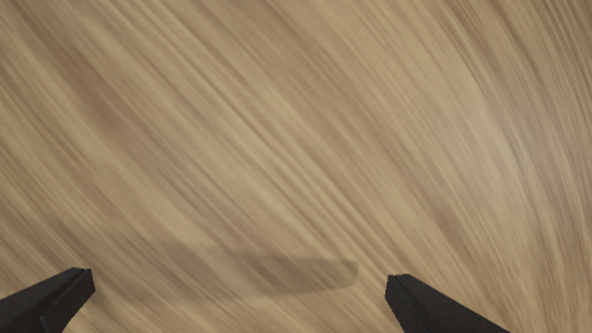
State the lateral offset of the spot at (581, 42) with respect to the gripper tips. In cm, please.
17 centimeters right
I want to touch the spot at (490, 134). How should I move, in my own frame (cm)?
10 centimeters right, then 5 centimeters up, then 1 centimeter forward
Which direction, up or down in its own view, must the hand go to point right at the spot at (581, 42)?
up
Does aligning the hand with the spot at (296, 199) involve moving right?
yes
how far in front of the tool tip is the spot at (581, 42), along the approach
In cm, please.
~2 centimeters
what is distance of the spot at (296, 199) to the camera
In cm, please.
~10 centimeters
